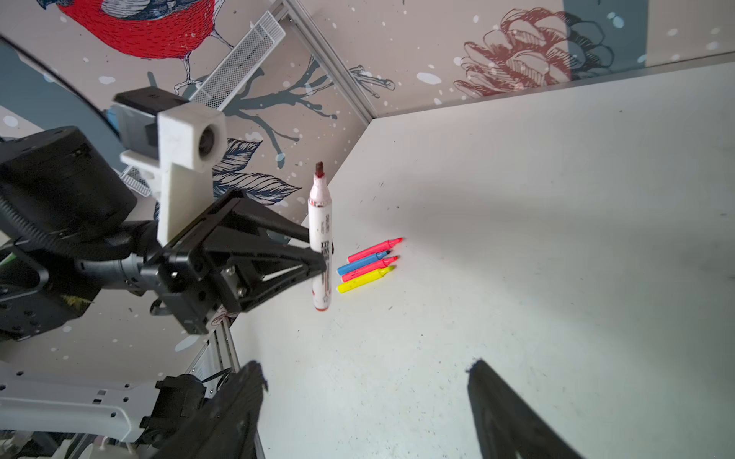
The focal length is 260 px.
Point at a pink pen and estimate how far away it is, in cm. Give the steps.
Position in the image: (384, 246)
Edges: (347, 260), (403, 239)
Size in pixels = √((403 − 347)² + (260 − 239)²) = 60 px
Real size ≈ 11.5 cm
Depth = focal length × real size ÷ size in pixels = 260 × 11.5 ÷ 60 = 49.8 cm
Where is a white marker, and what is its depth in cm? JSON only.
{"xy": [320, 199], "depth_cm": 16.1}
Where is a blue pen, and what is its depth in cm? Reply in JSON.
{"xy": [363, 262], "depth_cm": 47.2}
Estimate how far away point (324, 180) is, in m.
0.159
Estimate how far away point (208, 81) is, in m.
0.577
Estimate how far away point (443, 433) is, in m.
0.272
